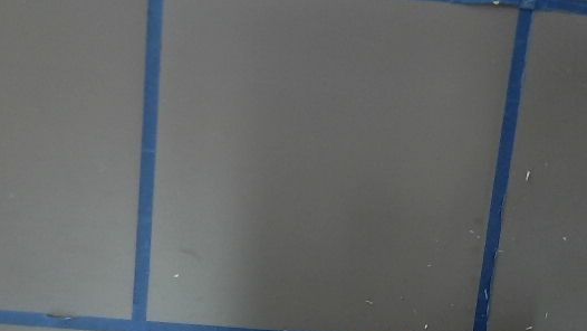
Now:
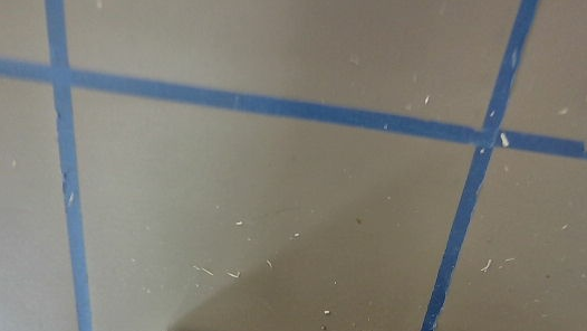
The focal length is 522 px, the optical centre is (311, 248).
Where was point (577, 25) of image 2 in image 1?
[526, 267]
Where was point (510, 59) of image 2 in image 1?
[483, 293]
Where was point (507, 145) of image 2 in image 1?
out of view
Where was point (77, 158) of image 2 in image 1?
out of view
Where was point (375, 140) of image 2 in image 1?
out of view
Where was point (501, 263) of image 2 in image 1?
out of view
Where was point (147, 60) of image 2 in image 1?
[210, 311]
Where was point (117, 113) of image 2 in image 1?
out of view
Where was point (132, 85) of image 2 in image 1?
[196, 330]
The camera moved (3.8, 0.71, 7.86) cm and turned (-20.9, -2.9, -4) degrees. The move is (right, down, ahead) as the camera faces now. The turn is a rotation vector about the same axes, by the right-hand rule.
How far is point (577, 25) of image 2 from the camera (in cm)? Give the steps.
Same point in image 1: (526, 267)
Lens distortion: small
Without the rotation = (526, 267) rotated by (20.9, 2.9, 4) degrees = (575, 86)
Parallax in y = 86 - 25 = 61 px
Pixels from centre = 86 - 248 = -162 px
Depth = (focal length × move down - pixels from centre × move ahead) / parallax = (522 × 0.71 - (-162) × 7.86) / 61 = (370.62 - (-1273.32)) / 61 = 1643.94 / 61 = 26.9 cm
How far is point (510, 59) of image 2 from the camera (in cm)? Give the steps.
Same point in image 1: (483, 293)
Lens distortion: small
Without the rotation = (483, 293) rotated by (20.9, 2.9, 4) degrees = (522, 112)
Parallax in y = 112 - 59 = 53 px
Pixels from centre = 112 - 248 = -136 px
Depth = (focal length × move down - pixels from centre × move ahead) / parallax = (522 × 0.71 - (-136) × 7.86) / 53 = (370.62 - (-1068.96)) / 53 = 1439.58 / 53 = 27.2 cm
